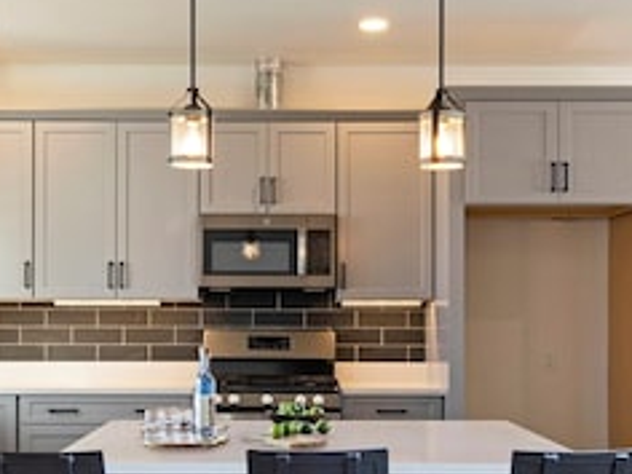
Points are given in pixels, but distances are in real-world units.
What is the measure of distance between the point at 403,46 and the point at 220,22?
1.05 m

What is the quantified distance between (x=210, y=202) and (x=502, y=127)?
1.57 m

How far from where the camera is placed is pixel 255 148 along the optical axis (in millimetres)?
5606

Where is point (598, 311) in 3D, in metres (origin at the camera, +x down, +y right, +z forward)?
(0.42, 1.57, 5.84)

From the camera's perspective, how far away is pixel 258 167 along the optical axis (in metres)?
5.60

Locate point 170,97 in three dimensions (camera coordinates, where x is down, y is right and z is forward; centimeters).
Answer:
(-80, -84, 599)

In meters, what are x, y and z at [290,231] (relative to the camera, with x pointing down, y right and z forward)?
(-0.02, -0.14, 5.49)

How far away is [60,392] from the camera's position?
516cm

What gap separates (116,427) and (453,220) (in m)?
2.32

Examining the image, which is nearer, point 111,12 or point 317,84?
point 111,12

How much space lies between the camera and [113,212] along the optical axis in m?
5.60

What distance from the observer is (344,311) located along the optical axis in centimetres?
584

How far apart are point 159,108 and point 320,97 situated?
3.00 ft

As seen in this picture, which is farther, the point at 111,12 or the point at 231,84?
the point at 231,84

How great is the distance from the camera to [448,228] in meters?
5.23

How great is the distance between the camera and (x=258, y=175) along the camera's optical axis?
560cm

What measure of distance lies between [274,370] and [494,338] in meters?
1.27

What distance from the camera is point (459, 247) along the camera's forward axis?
520 centimetres

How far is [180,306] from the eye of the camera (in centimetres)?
585

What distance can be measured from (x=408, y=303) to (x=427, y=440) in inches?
102
